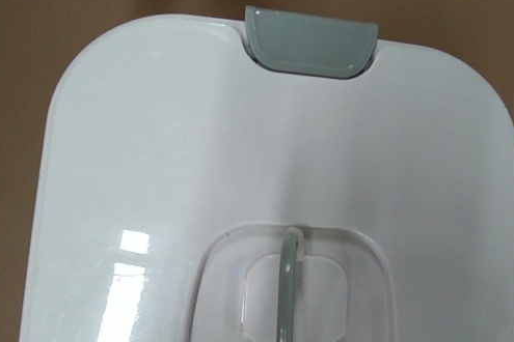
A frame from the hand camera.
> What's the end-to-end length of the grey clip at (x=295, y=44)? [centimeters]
6 centimeters
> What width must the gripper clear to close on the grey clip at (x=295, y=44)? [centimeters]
3 centimeters
